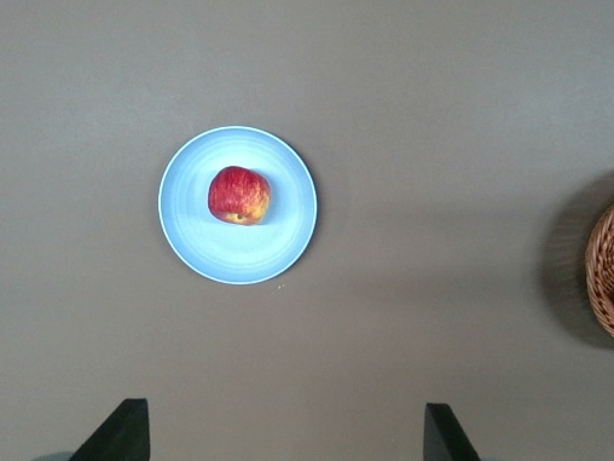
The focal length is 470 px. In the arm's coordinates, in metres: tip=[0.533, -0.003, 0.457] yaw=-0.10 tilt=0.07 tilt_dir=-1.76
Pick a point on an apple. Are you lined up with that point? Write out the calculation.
Apple: at (238, 192)
Where the gripper would land: (311, 245)
Offset right in the image: about -0.078 m
Offset up in the image: about 0.074 m
Image right, in the arm's axes = (cos(yaw), sin(yaw)) = (cos(-0.10), sin(-0.10)) = (0.995, -0.100)
Image up, in the arm's axes = (-sin(yaw), cos(yaw)) = (0.100, 0.995)
Move = offset right * image right + offset up * image up = -0.078 * (0.995, -0.100) + 0.074 * (0.100, 0.995) = (-0.070, 0.081) m
New position = tip + move = (0.533, -0.003) + (-0.070, 0.081) = (0.463, 0.078) m
Length of the move = sqrt((-0.070)^2 + 0.081^2) = 0.107 m
Lined up (within 0.02 m)? 0.107 >= 0.02, so no
